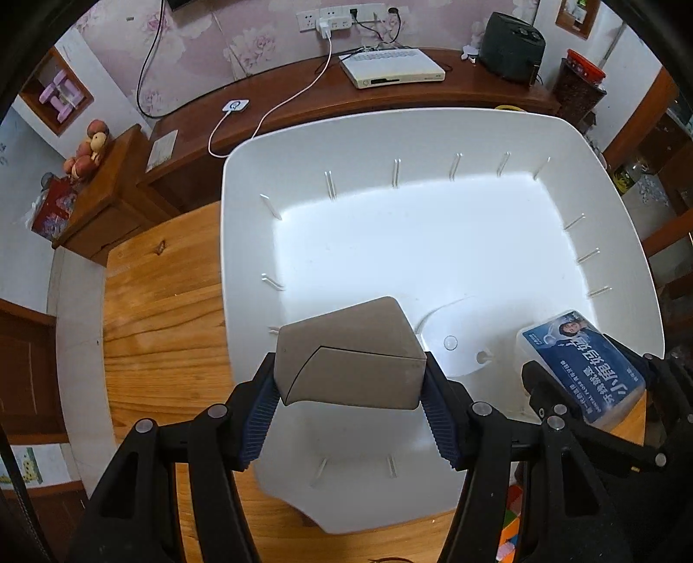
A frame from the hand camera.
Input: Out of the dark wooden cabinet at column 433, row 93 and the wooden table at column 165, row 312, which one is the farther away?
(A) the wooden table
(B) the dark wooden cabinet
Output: (B) the dark wooden cabinet
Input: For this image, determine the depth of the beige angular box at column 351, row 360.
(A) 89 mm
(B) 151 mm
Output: (A) 89 mm
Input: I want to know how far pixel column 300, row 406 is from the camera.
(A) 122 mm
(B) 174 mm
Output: (B) 174 mm
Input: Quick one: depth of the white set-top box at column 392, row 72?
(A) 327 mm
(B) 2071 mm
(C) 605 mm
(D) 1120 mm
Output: (C) 605 mm
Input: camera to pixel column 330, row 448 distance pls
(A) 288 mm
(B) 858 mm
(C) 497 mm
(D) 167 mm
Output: (D) 167 mm
